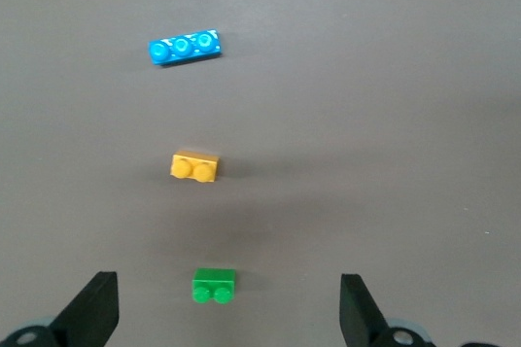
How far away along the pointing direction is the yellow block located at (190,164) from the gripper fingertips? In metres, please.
0.378 m.
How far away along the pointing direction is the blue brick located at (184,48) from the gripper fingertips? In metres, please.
0.360 m.
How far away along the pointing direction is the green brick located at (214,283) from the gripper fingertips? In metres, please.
0.399 m.
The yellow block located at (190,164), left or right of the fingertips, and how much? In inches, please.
Left: 3.3 in.
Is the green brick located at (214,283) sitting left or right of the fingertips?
Left.
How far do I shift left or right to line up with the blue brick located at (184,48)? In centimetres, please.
Left: 8.6 cm.
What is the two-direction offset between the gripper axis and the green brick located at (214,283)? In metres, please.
Left: 0.053 m, then down: 0.196 m.
